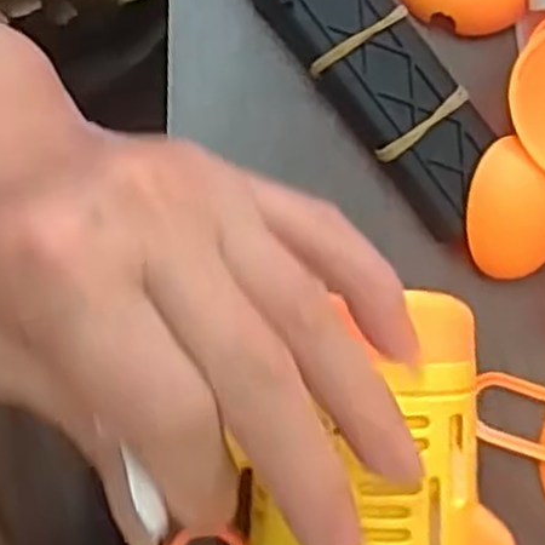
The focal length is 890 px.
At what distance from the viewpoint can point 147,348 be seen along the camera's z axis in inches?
6.70

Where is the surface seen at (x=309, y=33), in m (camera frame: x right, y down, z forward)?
(0.011, -0.072, 0.260)

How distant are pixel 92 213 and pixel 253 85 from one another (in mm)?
126

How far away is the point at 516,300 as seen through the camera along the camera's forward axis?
0.285 m

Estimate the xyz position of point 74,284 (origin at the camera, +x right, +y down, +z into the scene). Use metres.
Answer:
(-0.037, 0.002, 0.167)

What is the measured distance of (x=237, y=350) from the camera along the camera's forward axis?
179 millimetres

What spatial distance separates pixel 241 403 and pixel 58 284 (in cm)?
4.2

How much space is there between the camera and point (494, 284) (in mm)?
285

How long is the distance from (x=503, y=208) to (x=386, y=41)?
0.061 metres

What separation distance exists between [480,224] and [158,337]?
0.130 m

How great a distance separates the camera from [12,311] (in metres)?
0.173

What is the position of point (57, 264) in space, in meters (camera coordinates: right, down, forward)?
(-0.040, -0.002, 0.166)

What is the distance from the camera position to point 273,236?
0.630 feet

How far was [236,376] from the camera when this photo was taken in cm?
17.8

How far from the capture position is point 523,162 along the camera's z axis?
26.4 cm

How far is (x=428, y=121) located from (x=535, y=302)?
6.8 centimetres

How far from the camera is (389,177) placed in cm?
28.0
